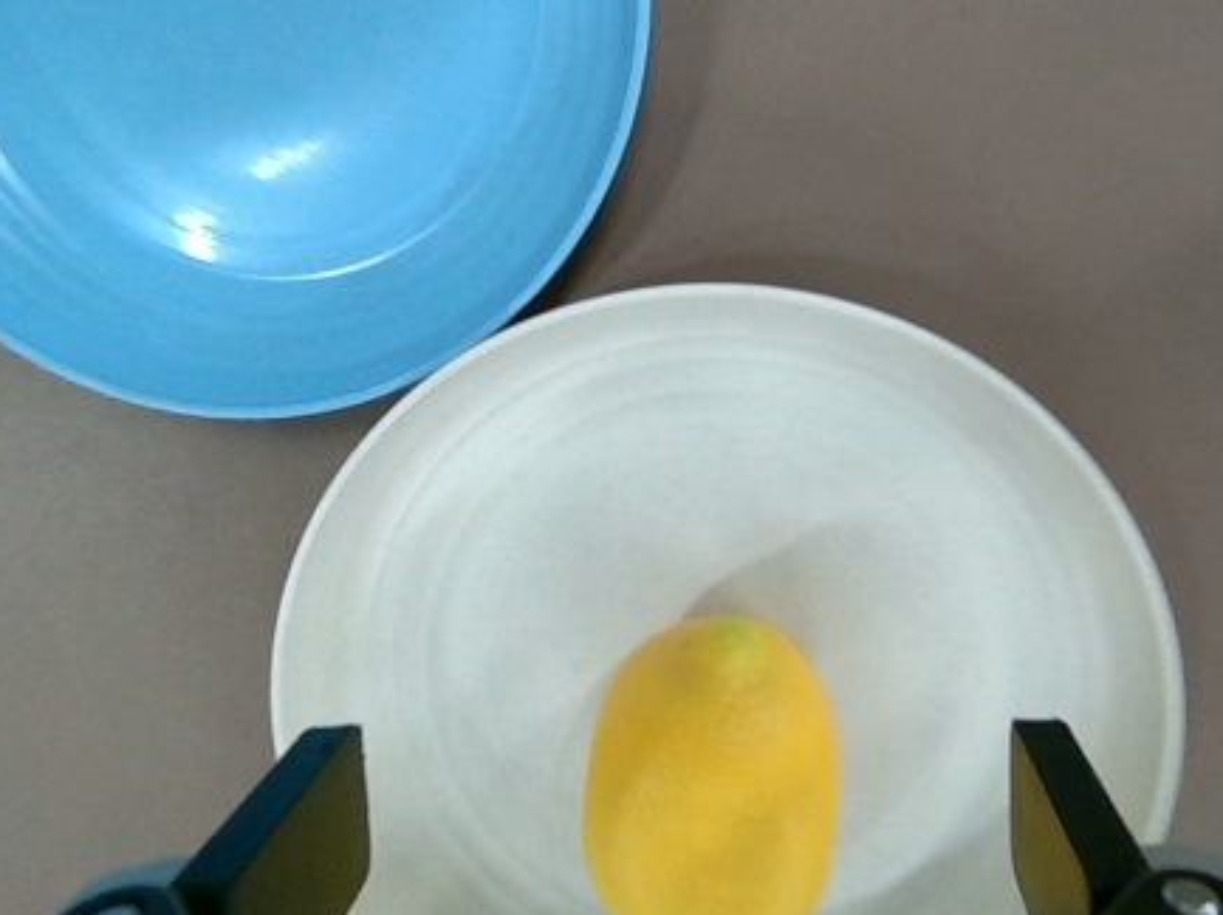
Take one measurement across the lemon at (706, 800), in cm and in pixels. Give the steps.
True size ≈ 5.8 cm
Opposite edges: (583, 800), (840, 800)
Size in the image = 840 − 583 = 257 px
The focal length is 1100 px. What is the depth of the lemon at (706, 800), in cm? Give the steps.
Distance from the camera = focal length × true size / size in the image = 1100 × 5.8 / 257 = 24.8 cm
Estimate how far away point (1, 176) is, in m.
0.253
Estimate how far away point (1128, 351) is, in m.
0.278
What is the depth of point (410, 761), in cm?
28.2
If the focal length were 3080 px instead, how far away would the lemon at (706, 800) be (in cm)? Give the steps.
Distance from the camera = focal length × true size / size in the image = 3080 × 5.8 / 257 = 69.5 cm
